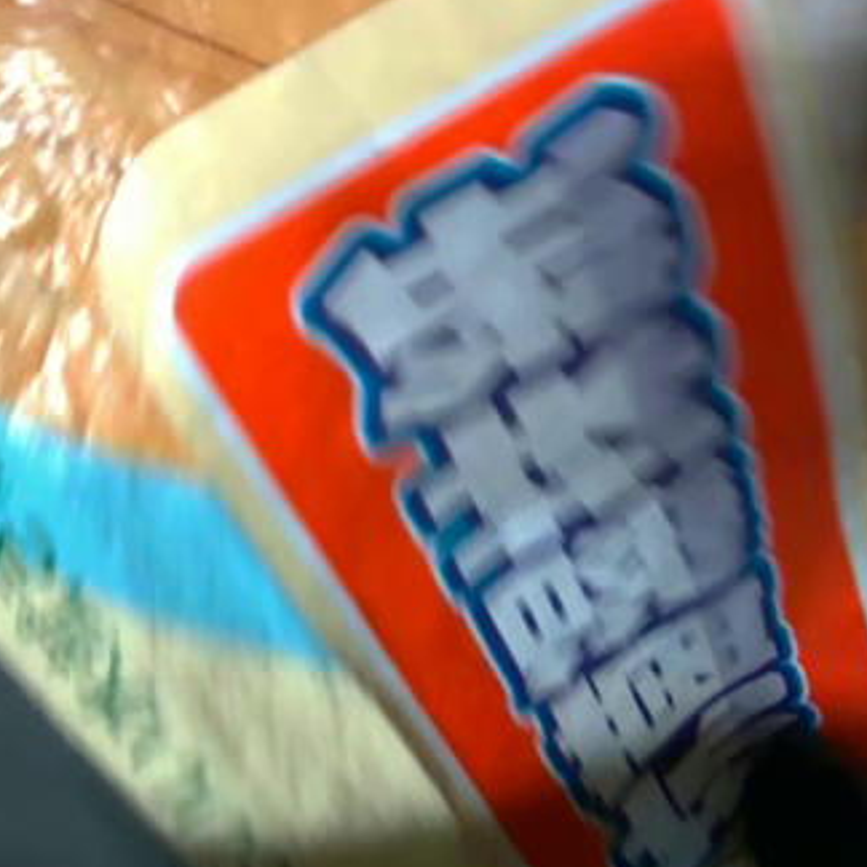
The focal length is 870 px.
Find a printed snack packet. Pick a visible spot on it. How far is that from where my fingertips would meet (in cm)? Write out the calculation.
Where the fingertips would meet: pixel (325, 777), depth ≈ 9.5 cm
Printed snack packet: pixel (483, 293), depth ≈ 6.4 cm
Forward = object depth - fingertip depth = 6.4 - 9.5 = -3.1 cm
Right of the fingertips ≈ 1.2 cm
Down from the fingertips ≈ -4.7 cm
Straight-line distance = √(forward² + right² + down²) = √((-3.1)² + 1.2² + (-4.7)²) = 5.8 cm
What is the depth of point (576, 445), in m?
0.07
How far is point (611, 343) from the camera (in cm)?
6.5
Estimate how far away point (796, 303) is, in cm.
6.7
